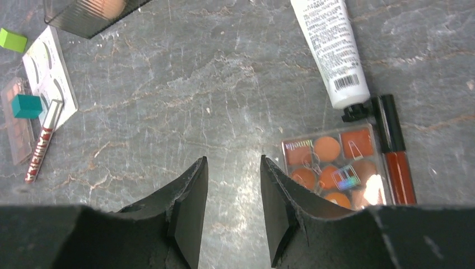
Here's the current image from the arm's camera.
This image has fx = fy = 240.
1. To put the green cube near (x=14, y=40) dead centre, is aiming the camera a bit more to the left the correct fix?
Yes.
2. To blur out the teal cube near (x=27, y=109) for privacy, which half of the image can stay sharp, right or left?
Right.
